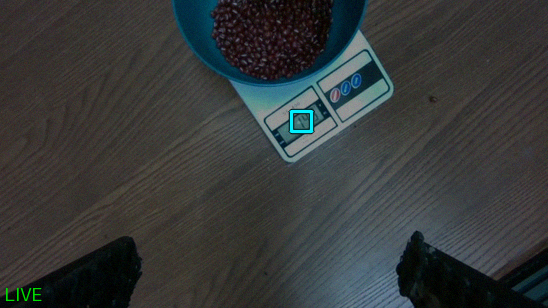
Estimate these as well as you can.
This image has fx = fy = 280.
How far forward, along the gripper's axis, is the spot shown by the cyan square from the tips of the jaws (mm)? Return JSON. {"estimate_mm": 236}
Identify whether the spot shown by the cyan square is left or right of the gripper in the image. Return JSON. {"estimate": "right"}
